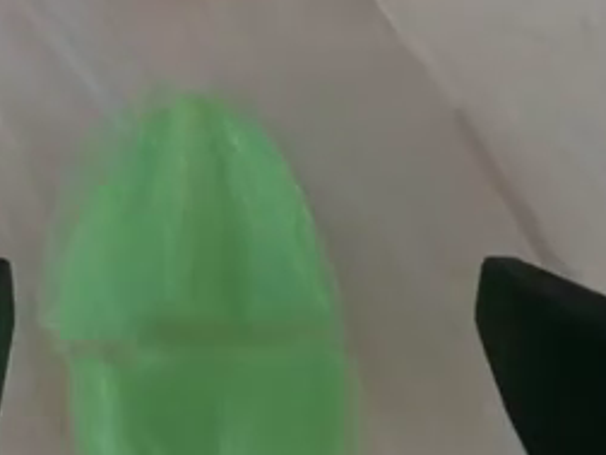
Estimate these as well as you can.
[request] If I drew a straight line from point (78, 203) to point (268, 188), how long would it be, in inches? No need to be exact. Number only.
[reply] 2
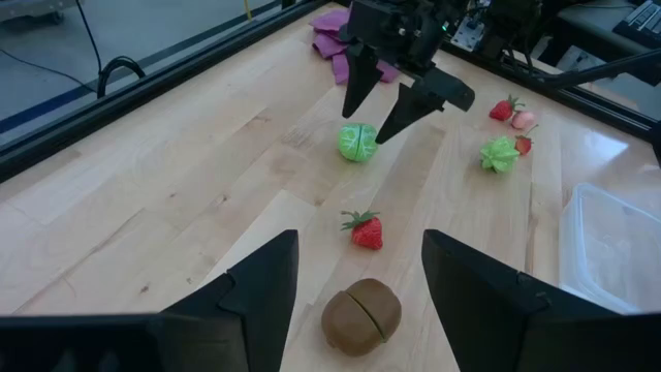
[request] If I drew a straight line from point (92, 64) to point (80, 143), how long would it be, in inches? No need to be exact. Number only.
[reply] 70
